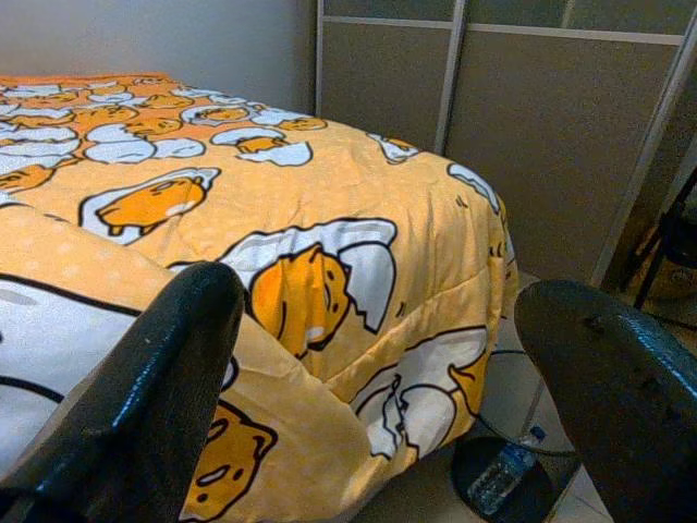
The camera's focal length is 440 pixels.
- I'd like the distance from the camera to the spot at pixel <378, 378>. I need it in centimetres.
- 59.0 cm
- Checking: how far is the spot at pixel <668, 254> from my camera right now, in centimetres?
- 107.8 cm
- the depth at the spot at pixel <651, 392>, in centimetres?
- 6.6 cm
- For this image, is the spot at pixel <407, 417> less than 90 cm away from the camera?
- yes
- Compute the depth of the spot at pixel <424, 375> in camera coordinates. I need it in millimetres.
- 669 mm
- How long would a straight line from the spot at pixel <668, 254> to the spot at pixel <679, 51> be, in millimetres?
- 474 mm
